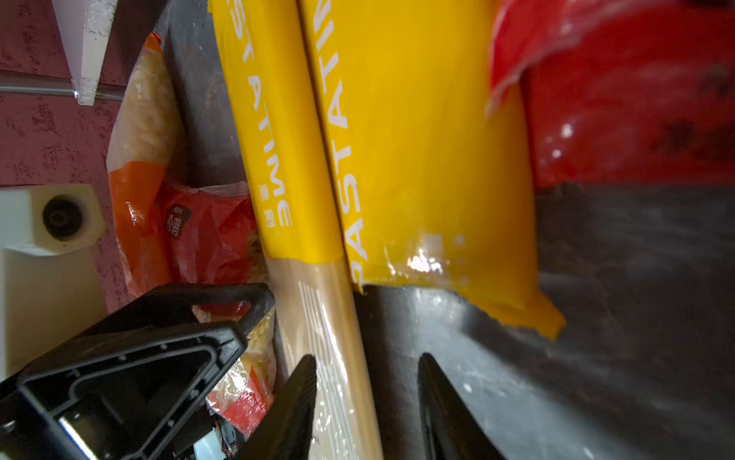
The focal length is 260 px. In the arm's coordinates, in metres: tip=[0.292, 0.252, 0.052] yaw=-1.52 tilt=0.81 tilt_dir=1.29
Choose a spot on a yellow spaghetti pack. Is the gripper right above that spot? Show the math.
Yellow spaghetti pack: at (430, 166)
Spot straight below the gripper: (414, 326)
Error right in the image ≈ 0.020 m
Error up in the image ≈ 0.069 m
Image right, in the arm's axes = (cos(yaw), sin(yaw)) = (cos(-1.52), sin(-1.52)) = (0.051, -0.999)
Image up, in the arm's axes = (-sin(yaw), cos(yaw)) = (0.999, 0.051)
Move = error right · image right + error up · image up = 0.020 · (0.051, -0.999) + 0.069 · (0.999, 0.051) = (0.070, -0.016) m
Target = tip + move = (0.292, 0.252) + (0.070, -0.016) = (0.362, 0.236) m
Distance to move = √(0.070² + (-0.016)²) = 0.072 m
Lined up (within 0.02 m)? 0.072 ≥ 0.02, so no
